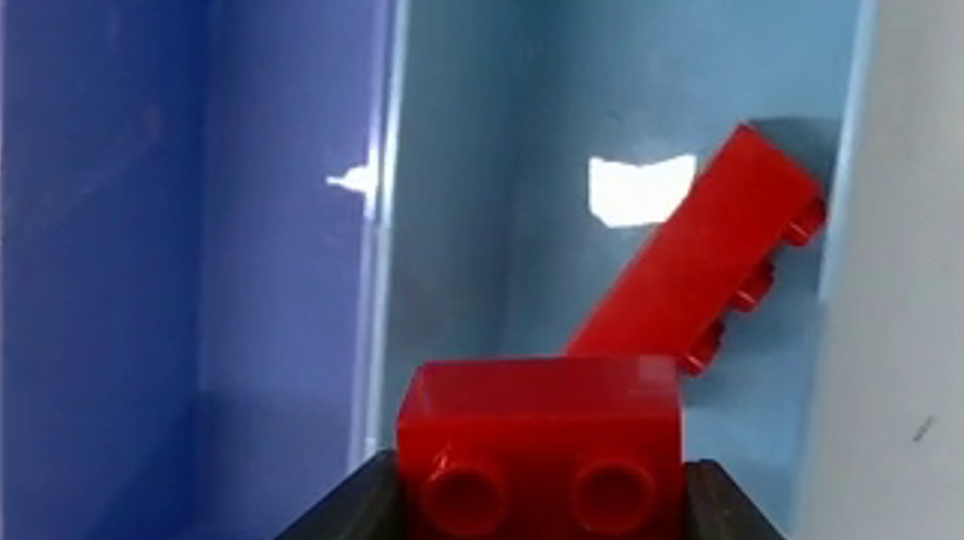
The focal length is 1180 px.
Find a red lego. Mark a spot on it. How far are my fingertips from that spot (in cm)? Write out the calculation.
Where the fingertips would meet: at (547, 485), depth ≈ 14.9 cm
Red lego: at (539, 460), depth ≈ 12.8 cm
Forward = object depth - fingertip depth = 12.8 - 14.9 = -2.1 cm
Right of the fingertips ≈ 0.0 cm
Down from the fingertips ≈ -0.5 cm
Distance = sqrt(forward^2 + right^2 + down^2) = sqrt((-2.1)^2 + 0.0^2 + (-0.5)^2) = 2.2 cm
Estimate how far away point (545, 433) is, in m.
0.128
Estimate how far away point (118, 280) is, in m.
0.245
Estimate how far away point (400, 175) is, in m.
0.192
